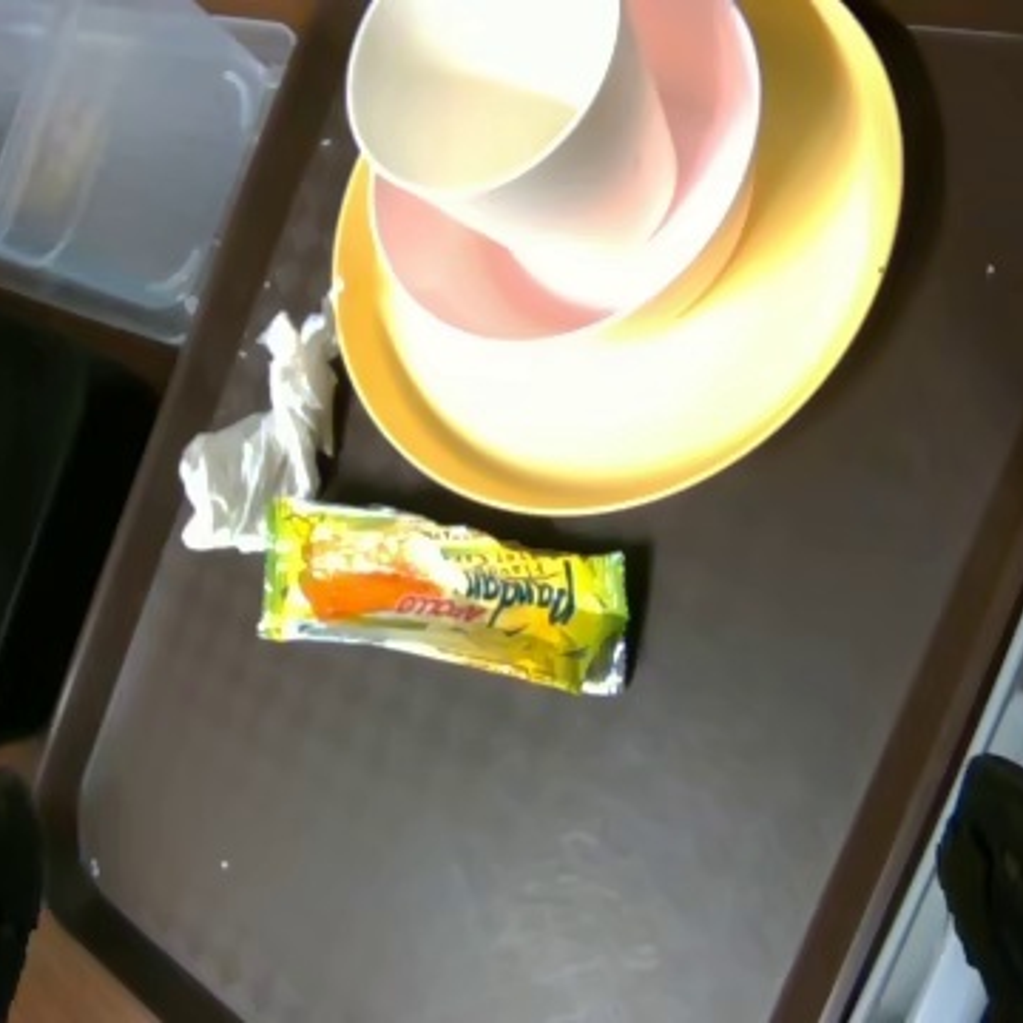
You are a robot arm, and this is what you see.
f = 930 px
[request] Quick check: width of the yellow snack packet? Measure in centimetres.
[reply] 4
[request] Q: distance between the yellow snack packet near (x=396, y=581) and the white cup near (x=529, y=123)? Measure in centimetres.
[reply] 15
